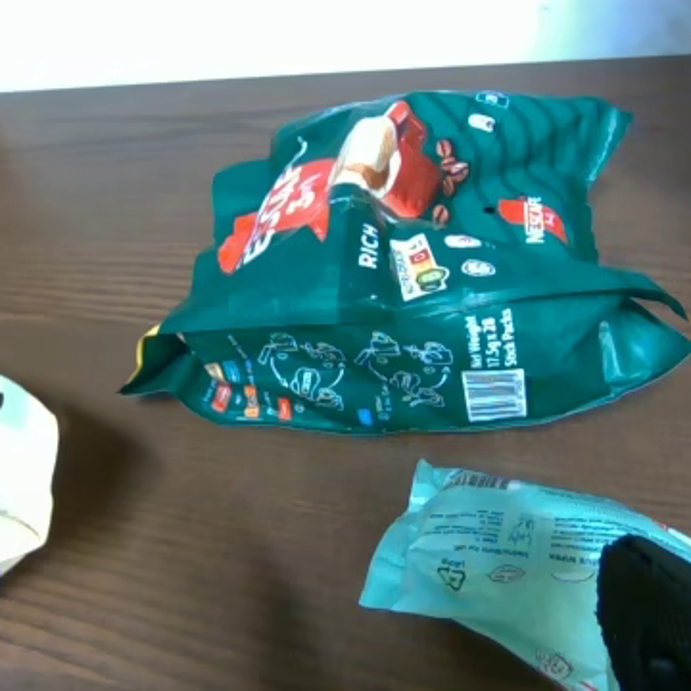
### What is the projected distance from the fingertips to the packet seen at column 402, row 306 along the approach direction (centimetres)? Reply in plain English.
The forward offset of the packet seen at column 402, row 306 from the gripper's fingertips along the tool axis is 14.4 centimetres.

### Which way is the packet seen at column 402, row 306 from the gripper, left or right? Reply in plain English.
Compared with the jaws, the packet seen at column 402, row 306 is off to the right.

